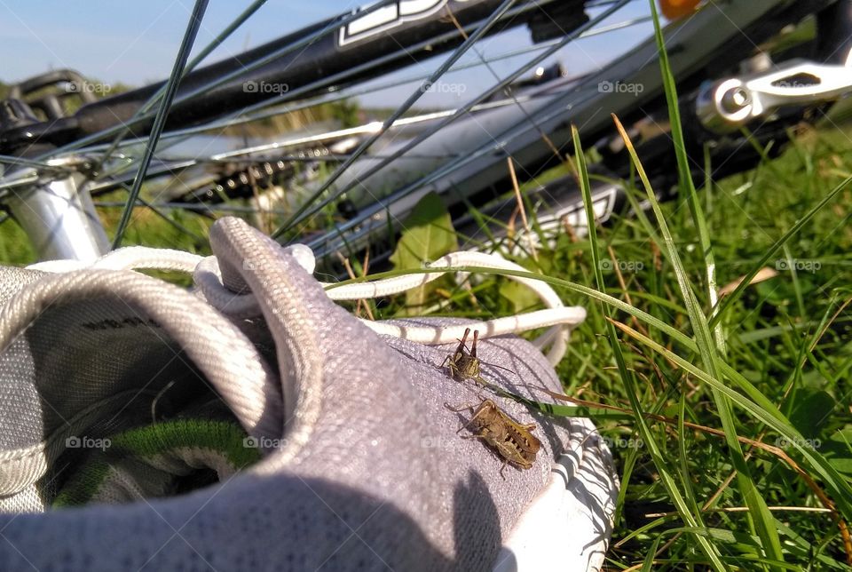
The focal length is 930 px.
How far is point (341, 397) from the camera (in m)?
0.16
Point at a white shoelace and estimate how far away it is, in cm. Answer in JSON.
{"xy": [369, 289], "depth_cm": 22.6}
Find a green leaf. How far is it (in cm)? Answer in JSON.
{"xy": [424, 242], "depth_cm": 33.6}
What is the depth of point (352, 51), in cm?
32.9
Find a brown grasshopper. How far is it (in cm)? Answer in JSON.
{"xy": [502, 434], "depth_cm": 19.8}
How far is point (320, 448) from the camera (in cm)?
15.4
